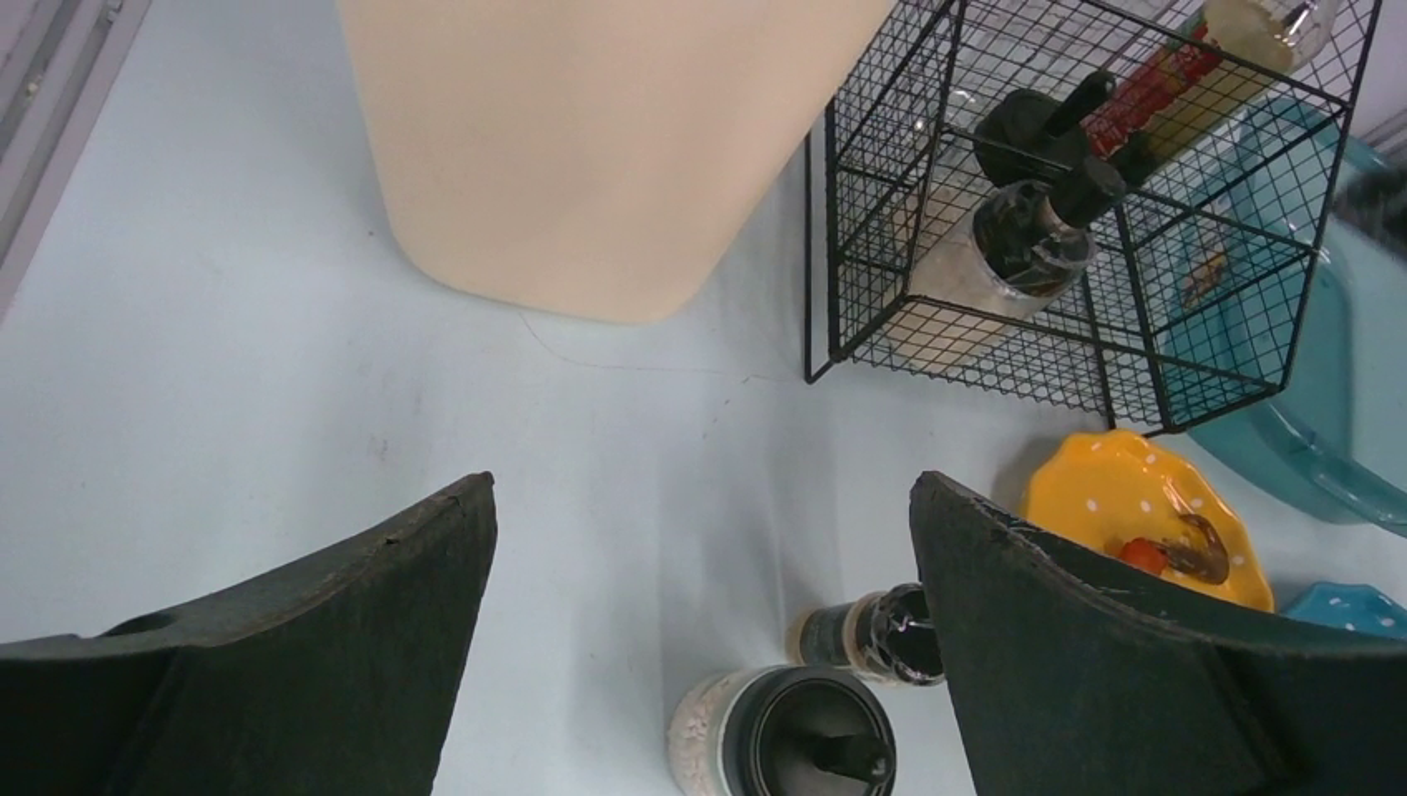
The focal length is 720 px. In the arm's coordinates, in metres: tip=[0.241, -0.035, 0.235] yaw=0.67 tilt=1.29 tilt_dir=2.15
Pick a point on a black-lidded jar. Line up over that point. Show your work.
Black-lidded jar: at (778, 730)
Going straight down, the gripper lands at: (570, 617)
Offset right in the image: about 0.066 m
Offset up in the image: about -0.049 m
Image right, in the arm's axes = (cos(yaw), sin(yaw)) = (cos(0.67), sin(0.67)) = (0.784, 0.621)
Image up, in the arm's axes = (-sin(yaw), cos(yaw)) = (-0.621, 0.784)
Move = offset right * image right + offset up * image up = 0.066 * (0.784, 0.621) + (-0.049) * (-0.621, 0.784) = (0.082, 0.003) m
New position = tip + move = (0.241, -0.035) + (0.082, 0.003) = (0.323, -0.032) m
Length of the move = sqrt(0.082^2 + 0.003^2) = 0.082 m
Lined up before the move (within 0.02 m)? 0.082 >= 0.02, so no
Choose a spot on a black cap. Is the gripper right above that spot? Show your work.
Black cap: at (1087, 191)
Going straight down, the gripper lands at: (570, 617)
Offset right in the image: about 0.201 m
Offset up in the image: about 0.175 m
Image right, in the arm's axes = (cos(yaw), sin(yaw)) = (cos(0.67), sin(0.67)) = (0.784, 0.621)
Image up, in the arm's axes = (-sin(yaw), cos(yaw)) = (-0.621, 0.784)
Move = offset right * image right + offset up * image up = 0.201 * (0.784, 0.621) + 0.175 * (-0.621, 0.784) = (0.049, 0.262) m
New position = tip + move = (0.241, -0.035) + (0.049, 0.262) = (0.290, 0.227) m
Length of the move = sqrt(0.049^2 + 0.262^2) = 0.267 m
Lined up (within 0.02 m)? 0.267 >= 0.02, so no
